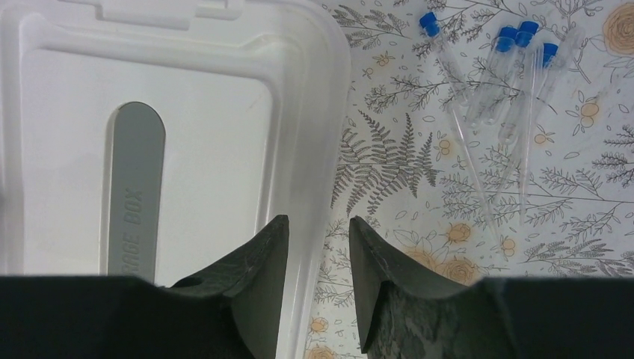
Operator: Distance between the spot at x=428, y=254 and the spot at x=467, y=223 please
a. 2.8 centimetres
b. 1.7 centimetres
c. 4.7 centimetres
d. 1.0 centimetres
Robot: c.
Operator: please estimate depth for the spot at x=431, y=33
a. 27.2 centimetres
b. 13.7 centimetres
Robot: a.
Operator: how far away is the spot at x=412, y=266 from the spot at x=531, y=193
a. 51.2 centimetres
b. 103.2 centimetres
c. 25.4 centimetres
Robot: c.
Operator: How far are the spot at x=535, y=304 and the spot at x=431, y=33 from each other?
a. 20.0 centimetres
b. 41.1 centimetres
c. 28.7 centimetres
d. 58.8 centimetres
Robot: c.
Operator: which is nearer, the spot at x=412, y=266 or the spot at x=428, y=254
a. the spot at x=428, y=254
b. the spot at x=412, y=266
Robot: b.
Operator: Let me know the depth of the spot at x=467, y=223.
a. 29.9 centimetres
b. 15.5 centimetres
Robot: a.
